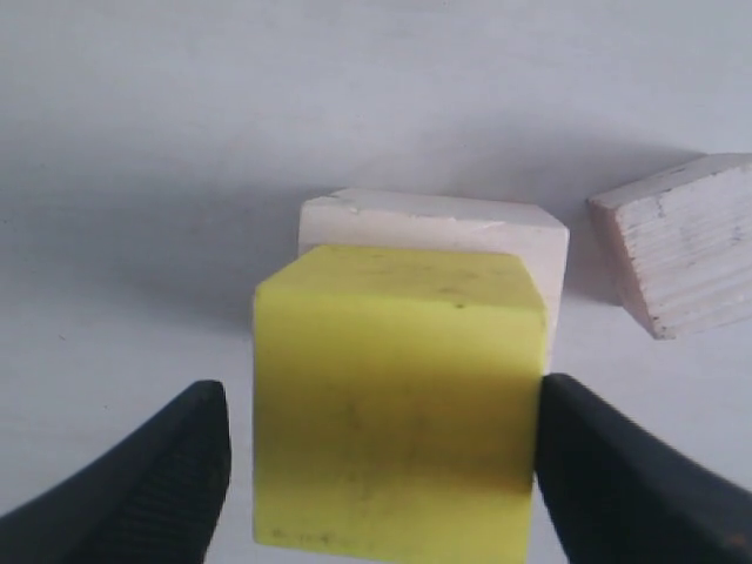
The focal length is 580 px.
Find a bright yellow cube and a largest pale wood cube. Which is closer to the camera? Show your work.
Bright yellow cube: pixel (401, 358), depth ≈ 11.9 cm
Largest pale wood cube: pixel (675, 229), depth ≈ 19.1 cm
Comparison: 11.9 < 19.1
Closer to the camera: bright yellow cube
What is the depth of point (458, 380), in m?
0.12
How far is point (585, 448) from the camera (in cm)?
9.4
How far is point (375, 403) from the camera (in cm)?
12.1
